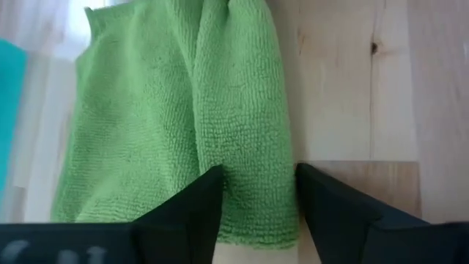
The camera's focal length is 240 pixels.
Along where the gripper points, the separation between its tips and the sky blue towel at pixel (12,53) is 154 millimeters.
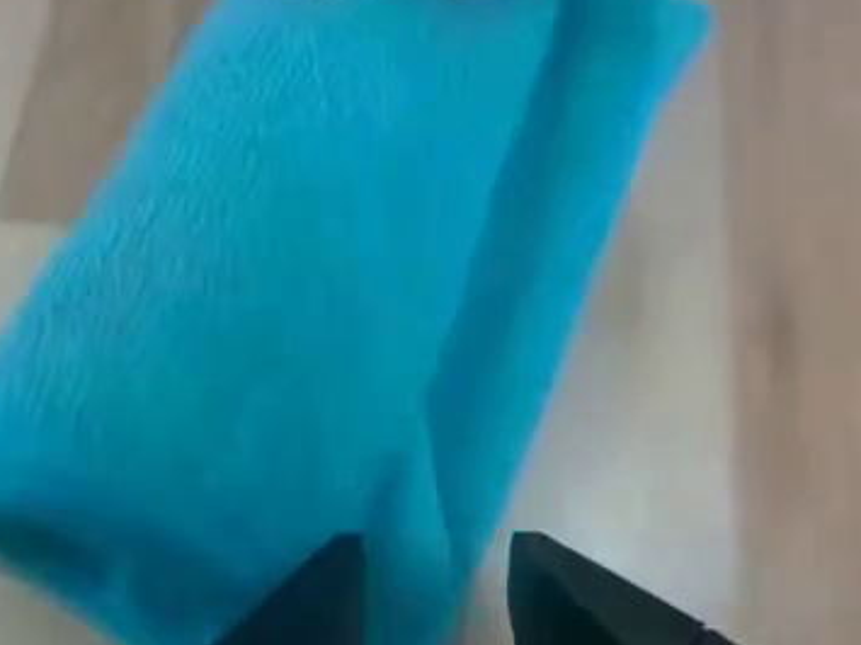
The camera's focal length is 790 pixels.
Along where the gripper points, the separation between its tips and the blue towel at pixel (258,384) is 17 millimeters.
